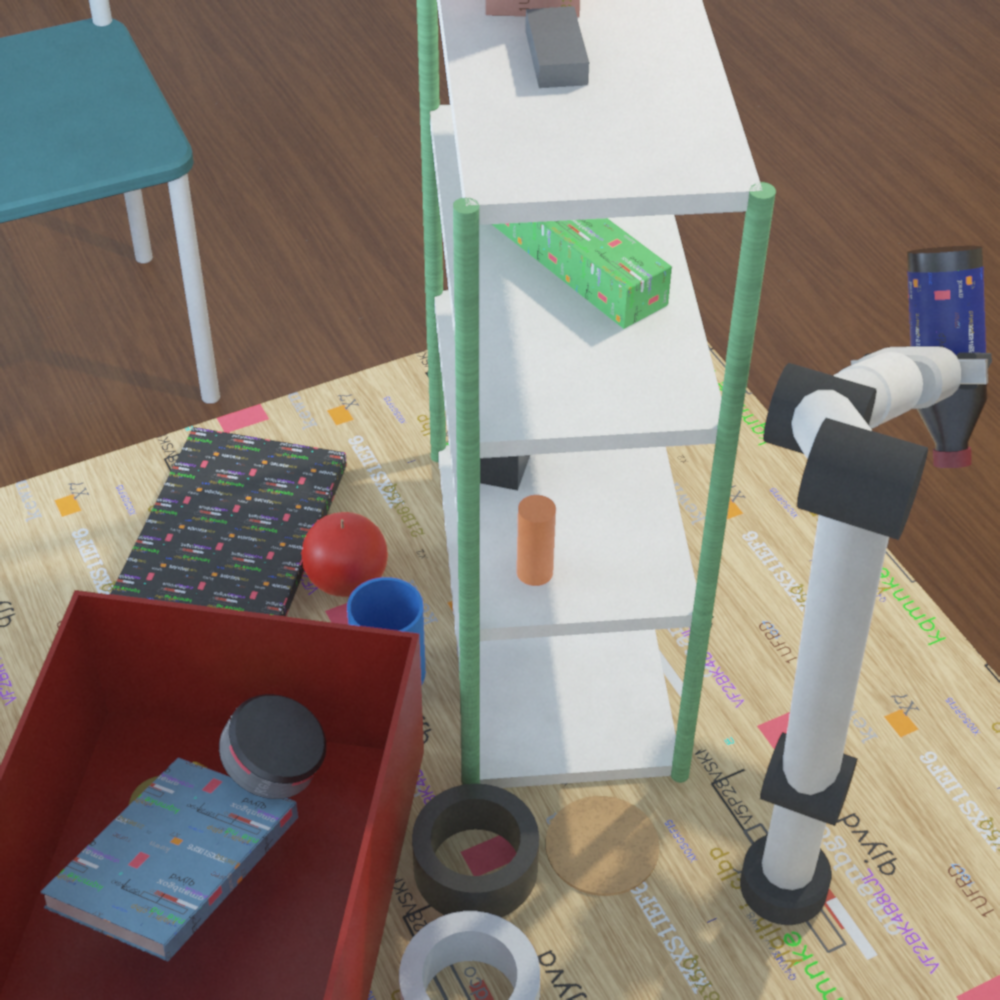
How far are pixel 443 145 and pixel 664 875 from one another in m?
0.653

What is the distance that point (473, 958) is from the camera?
1.463m

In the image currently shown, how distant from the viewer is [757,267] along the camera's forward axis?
1161 millimetres

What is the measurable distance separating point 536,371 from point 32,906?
24.82 inches

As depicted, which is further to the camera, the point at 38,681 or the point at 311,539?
the point at 311,539

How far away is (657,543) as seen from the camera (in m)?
1.483

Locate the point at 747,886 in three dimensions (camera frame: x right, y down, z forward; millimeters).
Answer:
(208, 324, 1486)

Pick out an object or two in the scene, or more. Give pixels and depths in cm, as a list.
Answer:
- can [272,746]: 146.1 cm

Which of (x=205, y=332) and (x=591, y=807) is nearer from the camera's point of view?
(x=591, y=807)

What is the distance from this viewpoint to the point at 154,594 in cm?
171.0

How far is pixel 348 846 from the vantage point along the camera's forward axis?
5.042 feet

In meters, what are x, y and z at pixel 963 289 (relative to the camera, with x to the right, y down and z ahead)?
(0.360, -0.164, 1.378)

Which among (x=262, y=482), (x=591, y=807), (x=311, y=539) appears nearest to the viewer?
(x=591, y=807)

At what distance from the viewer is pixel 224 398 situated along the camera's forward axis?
110.33 inches

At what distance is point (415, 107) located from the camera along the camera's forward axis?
335.7 cm

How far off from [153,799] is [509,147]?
2.127ft

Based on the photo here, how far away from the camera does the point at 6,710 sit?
1638mm

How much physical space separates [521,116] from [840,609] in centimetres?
38.6
